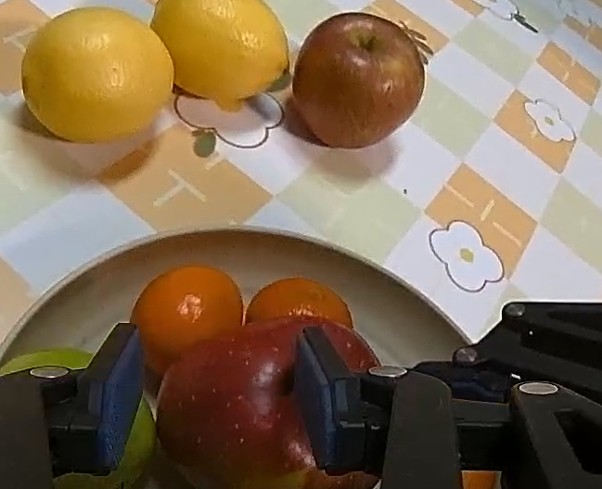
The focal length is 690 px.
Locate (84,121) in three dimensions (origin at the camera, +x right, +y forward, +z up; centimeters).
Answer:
(-8.1, 25.1, 4.6)

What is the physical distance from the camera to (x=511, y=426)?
0.102 metres

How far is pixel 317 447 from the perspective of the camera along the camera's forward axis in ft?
0.406

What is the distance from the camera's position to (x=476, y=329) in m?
0.308

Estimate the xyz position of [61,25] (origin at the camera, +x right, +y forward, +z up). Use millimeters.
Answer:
(-89, 242, 82)

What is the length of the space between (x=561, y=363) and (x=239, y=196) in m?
0.153

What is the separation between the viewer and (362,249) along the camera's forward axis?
30.9cm

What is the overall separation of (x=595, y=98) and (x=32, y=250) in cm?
42.9

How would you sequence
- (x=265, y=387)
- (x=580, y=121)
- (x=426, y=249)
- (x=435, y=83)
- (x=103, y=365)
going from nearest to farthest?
(x=103, y=365) → (x=265, y=387) → (x=426, y=249) → (x=435, y=83) → (x=580, y=121)

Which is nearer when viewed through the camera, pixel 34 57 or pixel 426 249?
pixel 34 57

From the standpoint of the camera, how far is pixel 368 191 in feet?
1.089

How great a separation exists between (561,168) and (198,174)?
0.790ft

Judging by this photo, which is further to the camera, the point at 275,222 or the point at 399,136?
the point at 399,136

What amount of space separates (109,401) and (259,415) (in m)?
0.054

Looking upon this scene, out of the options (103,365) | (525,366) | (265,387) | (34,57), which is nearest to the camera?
(103,365)

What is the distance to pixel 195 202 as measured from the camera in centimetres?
28.5

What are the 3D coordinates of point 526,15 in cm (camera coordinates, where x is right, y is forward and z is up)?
(19.1, 53.4, 18.4)

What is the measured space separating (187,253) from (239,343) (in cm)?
7.5

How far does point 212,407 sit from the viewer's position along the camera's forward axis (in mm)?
165

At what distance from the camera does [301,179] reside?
318 mm

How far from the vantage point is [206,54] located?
289 millimetres

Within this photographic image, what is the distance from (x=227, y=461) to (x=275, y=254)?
0.106 metres

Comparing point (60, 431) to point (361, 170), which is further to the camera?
point (361, 170)
